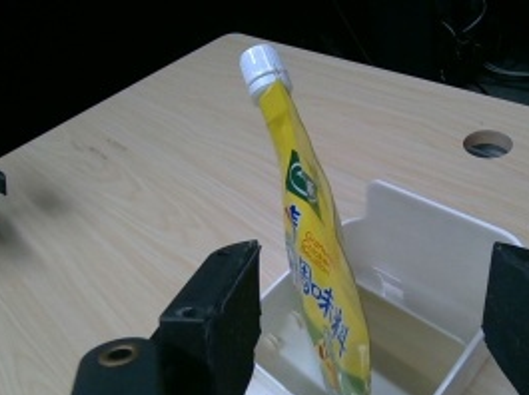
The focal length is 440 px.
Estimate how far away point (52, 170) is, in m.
0.564
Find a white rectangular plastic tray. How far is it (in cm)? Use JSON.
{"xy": [418, 246], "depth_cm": 31.3}
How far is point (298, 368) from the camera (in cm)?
31.6
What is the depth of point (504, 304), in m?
0.093
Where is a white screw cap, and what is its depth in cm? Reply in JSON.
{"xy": [262, 66], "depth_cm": 19.8}
